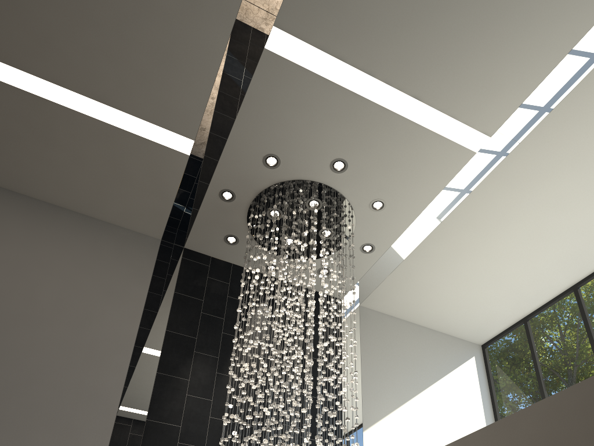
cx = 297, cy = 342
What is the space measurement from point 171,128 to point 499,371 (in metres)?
5.71

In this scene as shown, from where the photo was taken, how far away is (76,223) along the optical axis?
5.96 m

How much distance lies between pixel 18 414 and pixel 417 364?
5100mm

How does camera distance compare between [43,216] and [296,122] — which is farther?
[43,216]

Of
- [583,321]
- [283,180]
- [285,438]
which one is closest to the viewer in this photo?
[285,438]

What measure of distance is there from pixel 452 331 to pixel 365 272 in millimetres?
2032

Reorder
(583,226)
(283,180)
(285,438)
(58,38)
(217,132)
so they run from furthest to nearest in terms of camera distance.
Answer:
(583,226)
(283,180)
(217,132)
(58,38)
(285,438)

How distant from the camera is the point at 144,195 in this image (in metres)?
5.77

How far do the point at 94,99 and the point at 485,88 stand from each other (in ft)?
12.0

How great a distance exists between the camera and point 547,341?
6955 millimetres

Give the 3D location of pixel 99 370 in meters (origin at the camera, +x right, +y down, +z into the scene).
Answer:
(-2.07, 0.29, 5.24)

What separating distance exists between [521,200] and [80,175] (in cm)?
491

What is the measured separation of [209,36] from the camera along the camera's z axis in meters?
4.25

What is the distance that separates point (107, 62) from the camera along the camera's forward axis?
4.48 metres

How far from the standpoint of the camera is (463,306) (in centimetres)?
729

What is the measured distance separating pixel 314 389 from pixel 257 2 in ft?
13.3

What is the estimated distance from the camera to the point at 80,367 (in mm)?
5170

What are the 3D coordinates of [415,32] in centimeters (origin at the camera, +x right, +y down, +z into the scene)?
(98, -258, 415)

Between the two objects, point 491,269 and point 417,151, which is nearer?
point 417,151

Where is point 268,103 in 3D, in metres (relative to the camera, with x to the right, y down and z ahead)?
(-0.27, -2.27, 4.74)

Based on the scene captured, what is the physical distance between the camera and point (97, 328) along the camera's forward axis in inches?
215

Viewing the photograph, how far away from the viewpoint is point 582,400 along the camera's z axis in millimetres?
3596
